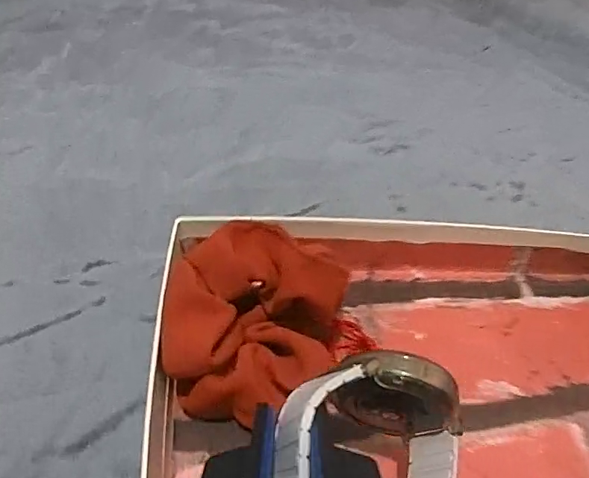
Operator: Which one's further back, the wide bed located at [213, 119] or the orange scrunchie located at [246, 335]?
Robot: the wide bed
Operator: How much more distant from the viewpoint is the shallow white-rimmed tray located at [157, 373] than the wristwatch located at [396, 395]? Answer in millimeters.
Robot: approximately 36 mm
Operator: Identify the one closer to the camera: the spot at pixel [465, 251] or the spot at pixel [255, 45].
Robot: the spot at pixel [465, 251]
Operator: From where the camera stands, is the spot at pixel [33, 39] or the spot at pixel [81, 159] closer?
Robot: the spot at pixel [81, 159]
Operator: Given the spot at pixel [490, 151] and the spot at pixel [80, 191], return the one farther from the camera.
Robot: the spot at pixel [490, 151]
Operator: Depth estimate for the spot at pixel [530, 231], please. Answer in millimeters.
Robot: approximately 258 mm
